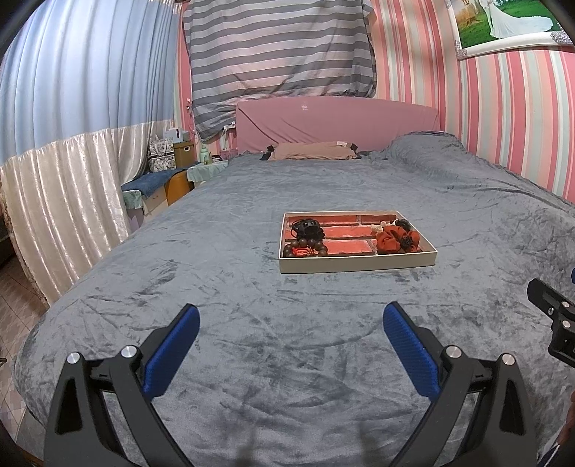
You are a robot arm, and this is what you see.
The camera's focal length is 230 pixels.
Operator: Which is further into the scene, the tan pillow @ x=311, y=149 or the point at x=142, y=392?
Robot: The tan pillow @ x=311, y=149
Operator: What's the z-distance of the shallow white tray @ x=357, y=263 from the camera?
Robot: About 41.1 cm
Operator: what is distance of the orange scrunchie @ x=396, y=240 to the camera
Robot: About 45.7 cm
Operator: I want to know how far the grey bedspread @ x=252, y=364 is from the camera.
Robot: About 25.4 cm
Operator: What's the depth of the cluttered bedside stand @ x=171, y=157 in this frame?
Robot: About 188.9 cm
